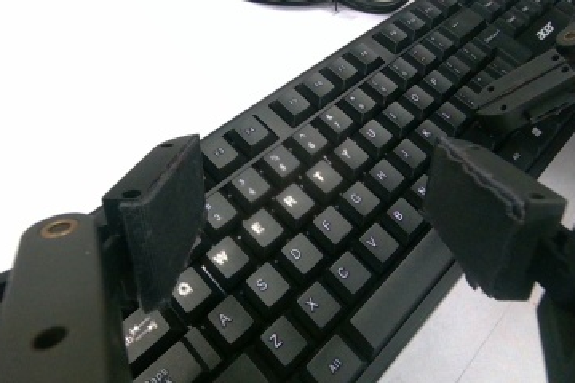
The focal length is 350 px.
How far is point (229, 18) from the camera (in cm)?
23.6
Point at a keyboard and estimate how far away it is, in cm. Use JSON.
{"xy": [317, 281], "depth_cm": 14.0}
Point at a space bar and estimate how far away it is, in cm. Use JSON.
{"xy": [387, 308], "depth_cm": 13.9}
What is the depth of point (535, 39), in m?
0.23
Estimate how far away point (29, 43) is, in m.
0.21
